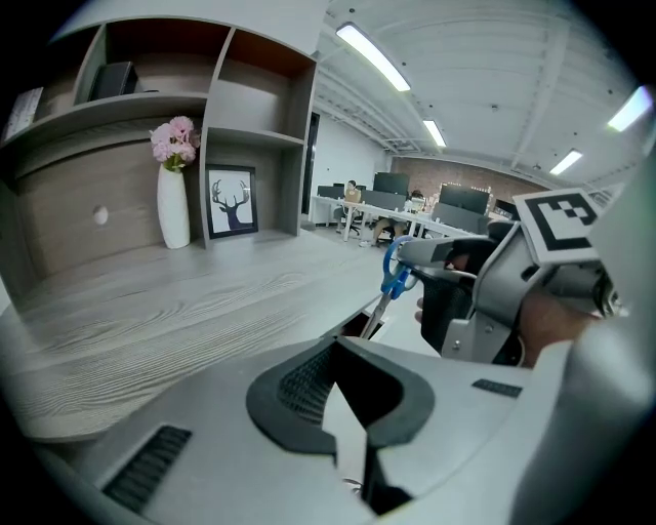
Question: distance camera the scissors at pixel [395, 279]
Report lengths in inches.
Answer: I'd estimate 7 inches.

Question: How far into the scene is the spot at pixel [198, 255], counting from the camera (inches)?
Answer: It's 11 inches away.

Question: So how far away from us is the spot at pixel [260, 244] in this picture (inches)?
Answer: The camera is 15 inches from the spot at pixel [260, 244].

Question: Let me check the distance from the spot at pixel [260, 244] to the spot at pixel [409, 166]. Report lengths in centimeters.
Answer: Roughly 550 centimeters.

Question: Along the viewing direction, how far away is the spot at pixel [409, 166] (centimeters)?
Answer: 415 centimeters or so.

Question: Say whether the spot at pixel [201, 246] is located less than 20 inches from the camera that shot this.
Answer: yep

